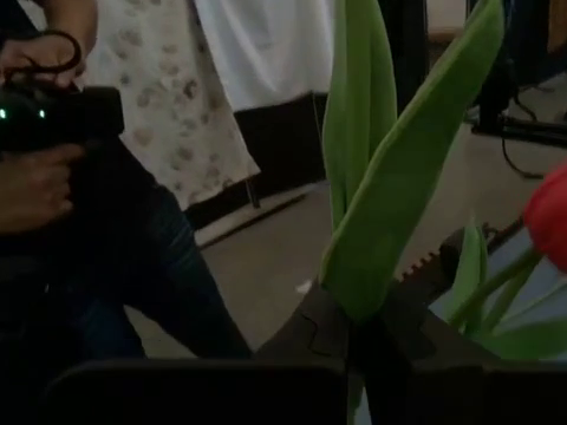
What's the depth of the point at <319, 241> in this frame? 207cm
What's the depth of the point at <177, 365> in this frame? 4cm
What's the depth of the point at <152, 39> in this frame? 189cm
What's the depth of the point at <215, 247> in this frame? 230cm
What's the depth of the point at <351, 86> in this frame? 8cm
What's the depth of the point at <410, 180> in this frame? 7cm
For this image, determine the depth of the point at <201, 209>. 237cm
